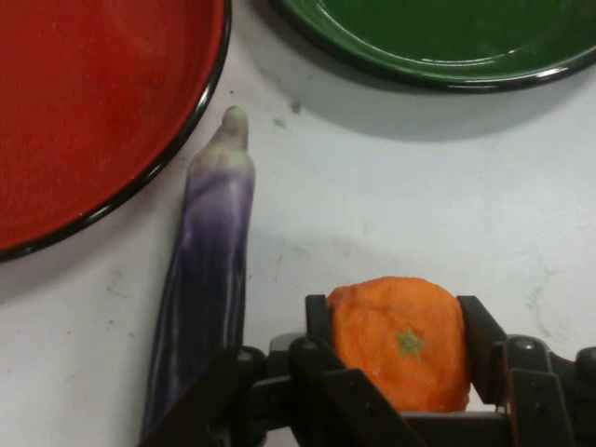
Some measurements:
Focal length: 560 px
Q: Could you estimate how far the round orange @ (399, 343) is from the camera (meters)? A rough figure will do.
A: 0.16 m
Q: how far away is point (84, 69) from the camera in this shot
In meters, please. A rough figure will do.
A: 0.28 m
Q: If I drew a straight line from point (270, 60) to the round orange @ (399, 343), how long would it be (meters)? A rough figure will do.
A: 0.18 m
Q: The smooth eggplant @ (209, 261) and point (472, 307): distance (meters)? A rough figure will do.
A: 0.10 m
